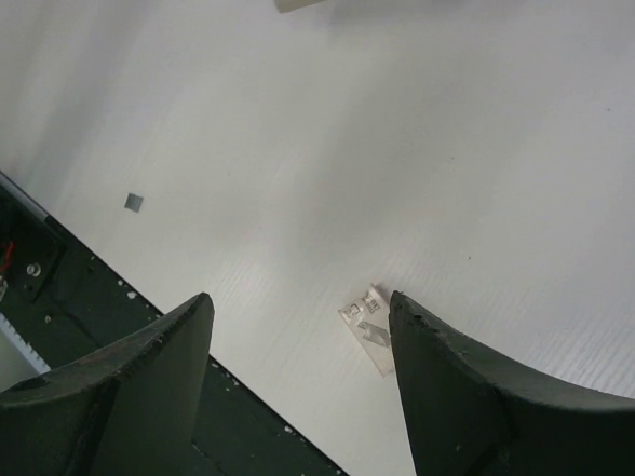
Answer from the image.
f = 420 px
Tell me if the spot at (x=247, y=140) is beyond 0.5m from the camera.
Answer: no
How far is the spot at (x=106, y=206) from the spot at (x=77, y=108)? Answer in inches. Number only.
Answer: 4.8
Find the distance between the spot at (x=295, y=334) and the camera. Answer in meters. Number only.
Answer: 0.316
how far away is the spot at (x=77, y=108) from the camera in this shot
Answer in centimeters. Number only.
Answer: 43.8
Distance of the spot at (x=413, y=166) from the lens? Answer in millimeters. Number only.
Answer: 301
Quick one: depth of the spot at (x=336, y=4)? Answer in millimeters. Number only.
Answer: 340
